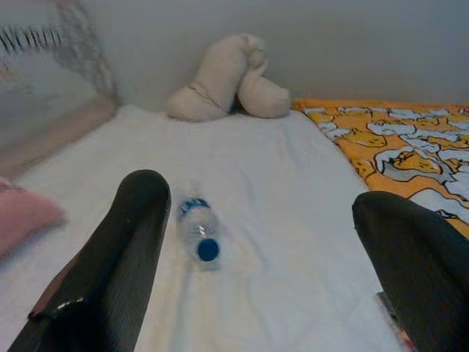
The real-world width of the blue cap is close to 2.8 centimeters.
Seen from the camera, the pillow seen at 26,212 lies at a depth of 42.5 centimeters.
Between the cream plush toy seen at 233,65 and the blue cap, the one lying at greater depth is the cream plush toy.
